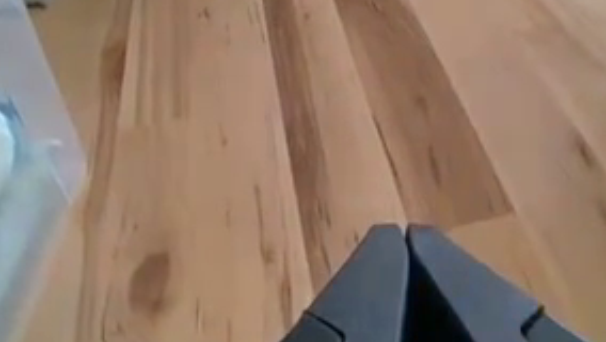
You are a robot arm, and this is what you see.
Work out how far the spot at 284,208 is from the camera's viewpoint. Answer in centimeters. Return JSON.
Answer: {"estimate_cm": 31.3}
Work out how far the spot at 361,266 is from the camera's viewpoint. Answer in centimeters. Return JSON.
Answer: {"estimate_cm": 8.9}
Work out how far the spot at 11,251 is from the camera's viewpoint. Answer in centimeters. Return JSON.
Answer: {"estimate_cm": 30.8}
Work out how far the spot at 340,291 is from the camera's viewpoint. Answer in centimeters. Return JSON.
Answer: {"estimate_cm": 8.0}
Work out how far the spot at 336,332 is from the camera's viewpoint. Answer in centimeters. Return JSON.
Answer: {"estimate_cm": 7.1}
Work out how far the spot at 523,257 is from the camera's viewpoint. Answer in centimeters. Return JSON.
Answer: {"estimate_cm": 27.0}
